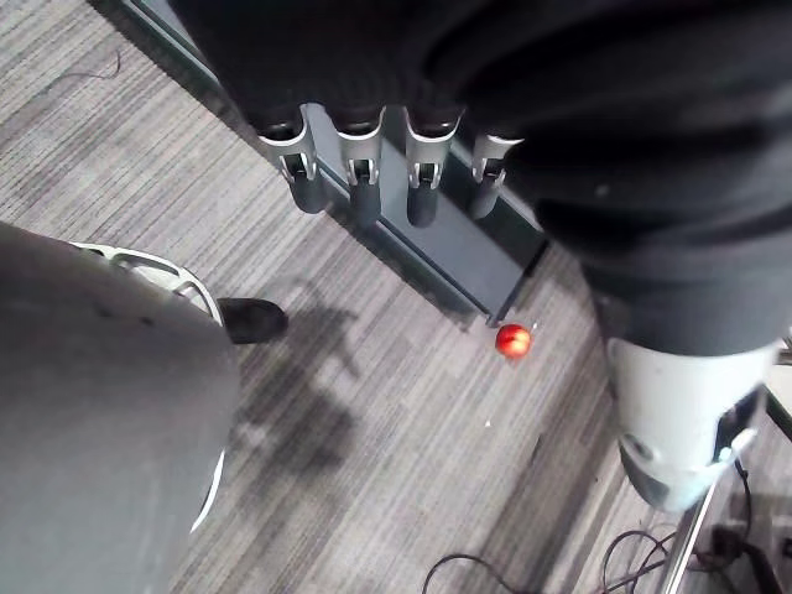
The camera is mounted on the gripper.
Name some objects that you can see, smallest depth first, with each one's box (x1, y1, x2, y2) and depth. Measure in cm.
- red ball: [496, 324, 532, 359]; 67.1 cm
- black cable: [601, 459, 754, 594]; 87.3 cm

